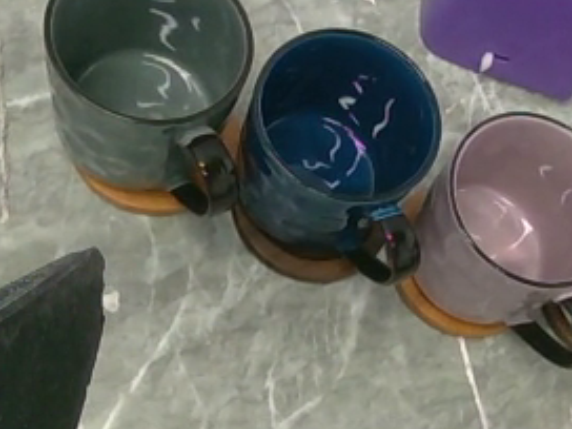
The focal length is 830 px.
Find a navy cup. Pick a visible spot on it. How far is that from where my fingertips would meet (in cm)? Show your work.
Where the fingertips would meet: at (336, 277), depth ≈ 14.9 cm
Navy cup: at (341, 133), depth ≈ 44.2 cm
Ahead = object depth - fingertip depth = 44.2 - 14.9 = 29.3 cm
Right of the fingertips ≈ -0.9 cm
Down from the fingertips ≈ -4.2 cm
Total distance = √(ahead² + right² + down²) = √(29.3² + (-0.9)² + (-4.2)²) = 29.6 cm
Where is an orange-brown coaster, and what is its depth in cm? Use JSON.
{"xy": [141, 200], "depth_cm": 42.2}
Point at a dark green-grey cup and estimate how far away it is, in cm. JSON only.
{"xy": [150, 47], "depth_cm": 42.5}
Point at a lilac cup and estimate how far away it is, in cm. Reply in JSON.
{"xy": [520, 215], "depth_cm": 45.4}
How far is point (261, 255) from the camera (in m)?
0.43
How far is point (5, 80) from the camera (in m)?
0.43
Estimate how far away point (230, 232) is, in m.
0.44
